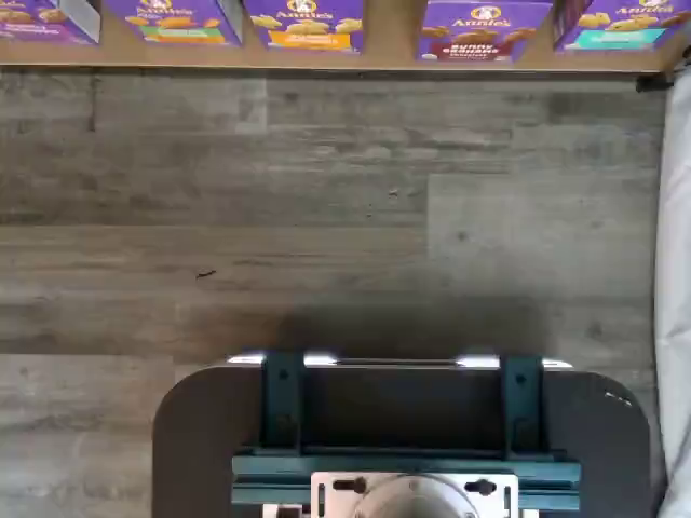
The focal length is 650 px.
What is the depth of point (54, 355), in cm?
101.3
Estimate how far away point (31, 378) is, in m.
1.01
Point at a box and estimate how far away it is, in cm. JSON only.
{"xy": [484, 30], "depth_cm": 80.0}
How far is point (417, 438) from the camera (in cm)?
65.8
